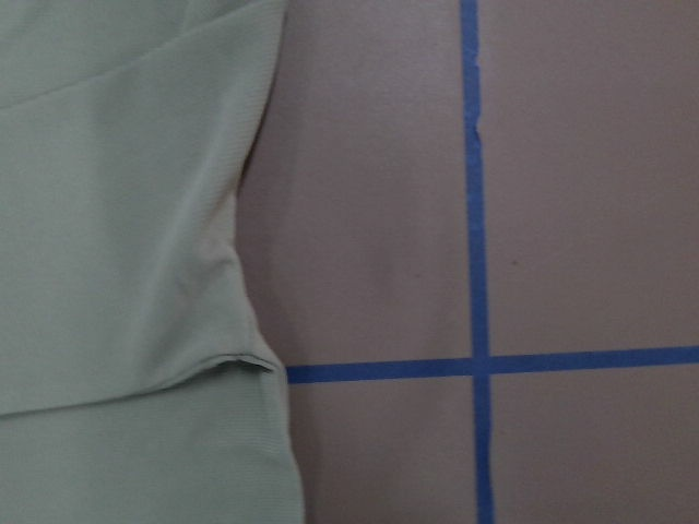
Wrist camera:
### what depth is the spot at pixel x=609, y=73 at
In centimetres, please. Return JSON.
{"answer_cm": 29.1}

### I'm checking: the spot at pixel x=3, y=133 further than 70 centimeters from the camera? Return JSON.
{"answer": false}

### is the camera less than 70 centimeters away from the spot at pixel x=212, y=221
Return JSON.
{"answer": true}

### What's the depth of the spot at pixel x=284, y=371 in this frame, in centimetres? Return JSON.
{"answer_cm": 28.0}

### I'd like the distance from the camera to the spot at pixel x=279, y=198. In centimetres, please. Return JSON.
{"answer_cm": 28.6}

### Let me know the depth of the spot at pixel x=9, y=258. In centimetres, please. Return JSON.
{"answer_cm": 28.1}

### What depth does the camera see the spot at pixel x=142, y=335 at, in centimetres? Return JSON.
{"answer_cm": 28.1}

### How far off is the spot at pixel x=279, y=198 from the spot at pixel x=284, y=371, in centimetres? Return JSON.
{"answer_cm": 9.7}

